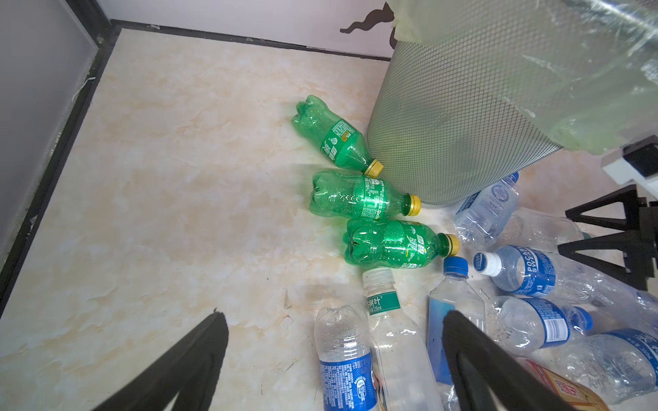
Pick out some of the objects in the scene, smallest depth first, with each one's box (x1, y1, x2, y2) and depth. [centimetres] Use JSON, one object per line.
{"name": "mesh trash bin", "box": [367, 0, 658, 206], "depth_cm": 17.6}
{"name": "clear plastic bottle", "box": [314, 306, 377, 411], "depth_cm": 24.0}
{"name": "clear plastic bottle", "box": [489, 296, 593, 356], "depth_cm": 28.8}
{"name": "green plastic bottle", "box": [343, 219, 460, 269], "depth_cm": 29.0}
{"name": "clear plastic bottle", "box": [427, 257, 486, 385], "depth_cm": 29.5}
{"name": "green plastic bottle", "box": [309, 171, 421, 221], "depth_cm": 30.7}
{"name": "clear plastic bottle", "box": [473, 245, 605, 304], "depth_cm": 31.8}
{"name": "green plastic bottle", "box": [291, 95, 383, 178], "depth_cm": 34.0}
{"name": "clear plastic bottle", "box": [453, 173, 519, 247], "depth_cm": 34.7}

